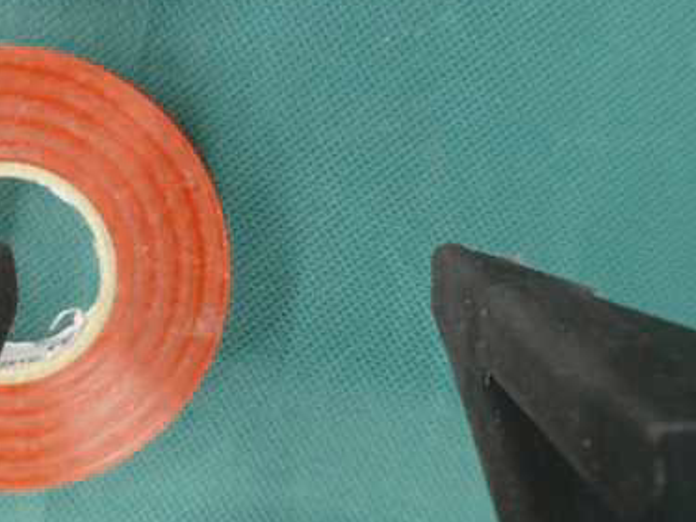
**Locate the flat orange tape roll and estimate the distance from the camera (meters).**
(164, 255), 0.191 metres

